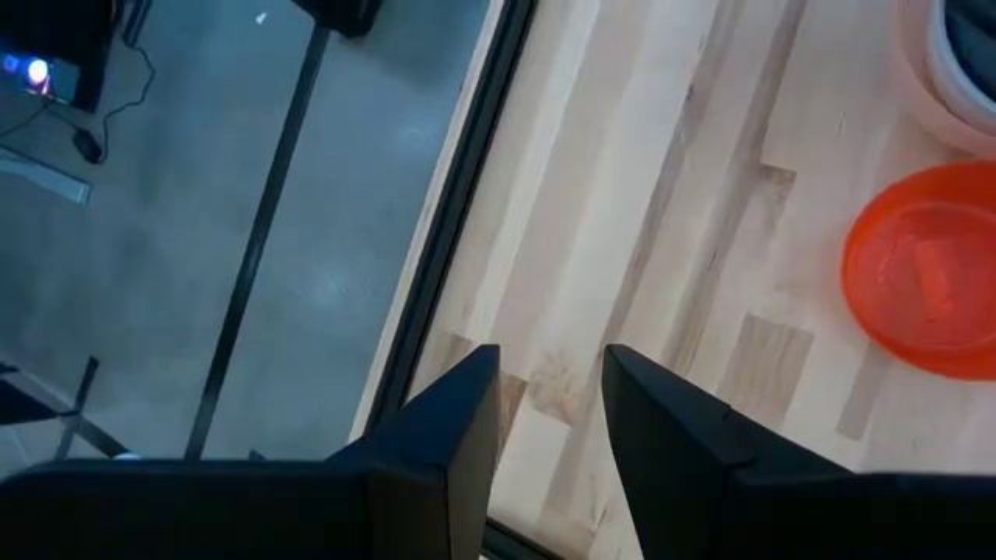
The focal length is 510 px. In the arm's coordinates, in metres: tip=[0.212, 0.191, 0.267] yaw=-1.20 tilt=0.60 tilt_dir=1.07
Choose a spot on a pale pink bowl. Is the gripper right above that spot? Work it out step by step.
Pale pink bowl: at (956, 133)
Where the gripper would land: (676, 347)
Offset right in the image ~ 0.165 m
Offset up in the image ~ 0.128 m
Image right, in the arm's axes = (cos(yaw), sin(yaw)) = (cos(-1.20), sin(-1.20)) = (0.362, -0.932)
Image up, in the arm's axes = (-sin(yaw), cos(yaw)) = (0.932, 0.362)
Move = offset right * image right + offset up * image up = 0.165 * (0.362, -0.932) + 0.128 * (0.932, 0.362) = (0.179, -0.107) m
Target = tip + move = (0.212, 0.191) + (0.179, -0.107) = (0.391, 0.084) m
Distance to move = sqrt(0.179**2 + (-0.107)**2) = 0.209 m
Lined up (within 0.02 m)? 0.209 >= 0.02, so no
